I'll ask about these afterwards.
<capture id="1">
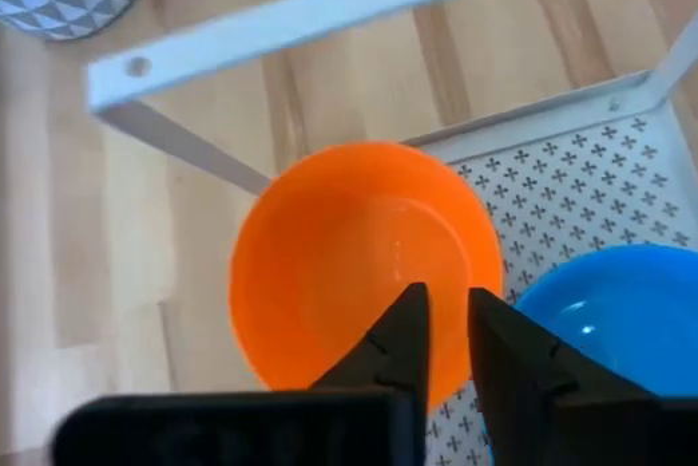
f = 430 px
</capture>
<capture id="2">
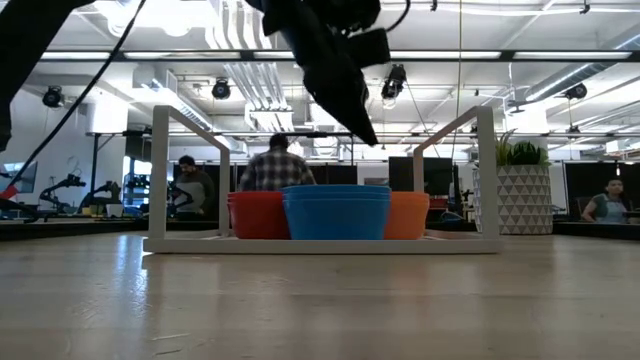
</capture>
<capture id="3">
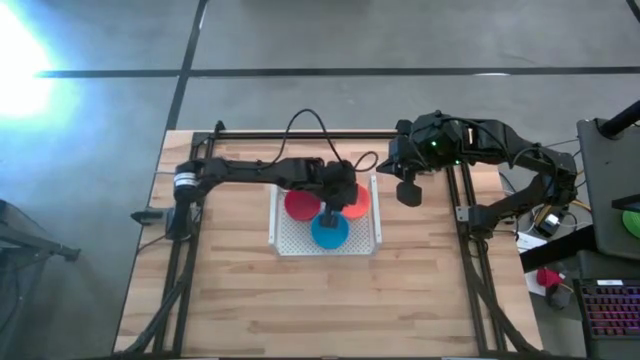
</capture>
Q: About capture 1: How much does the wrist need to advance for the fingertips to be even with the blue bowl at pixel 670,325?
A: 78 mm
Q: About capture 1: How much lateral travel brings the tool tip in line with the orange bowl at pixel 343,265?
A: 48 mm to the left
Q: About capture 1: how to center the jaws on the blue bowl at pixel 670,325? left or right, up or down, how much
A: 110 mm to the right / 56 mm down
